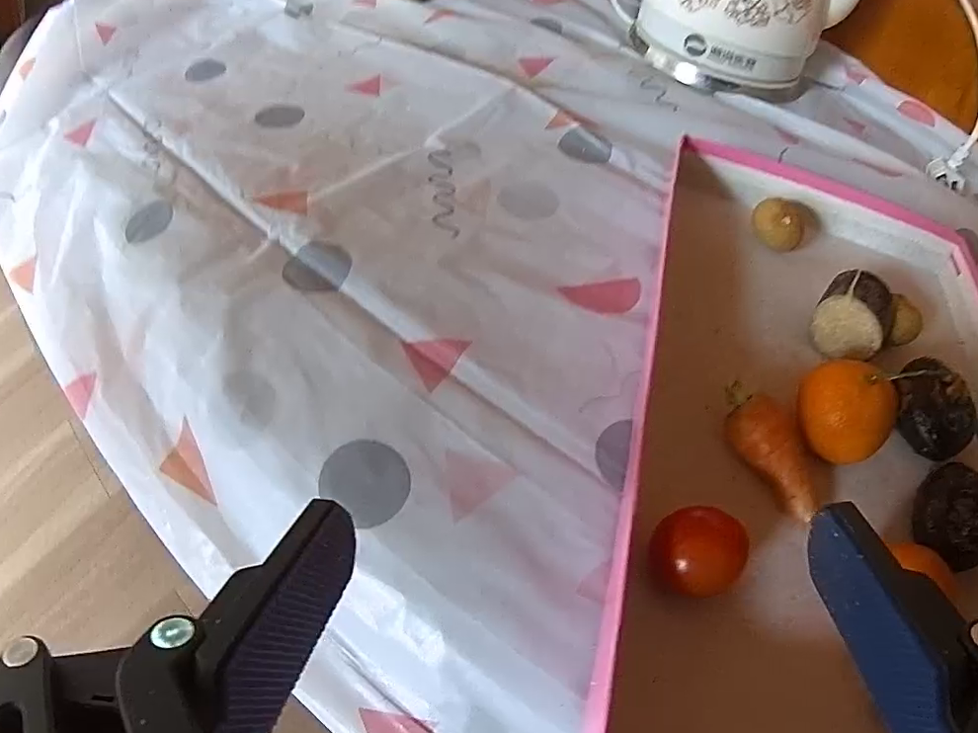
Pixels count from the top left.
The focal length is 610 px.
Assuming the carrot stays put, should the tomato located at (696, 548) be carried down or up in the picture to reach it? up
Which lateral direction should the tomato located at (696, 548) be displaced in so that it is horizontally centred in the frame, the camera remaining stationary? left
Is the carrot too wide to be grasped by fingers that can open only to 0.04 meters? no
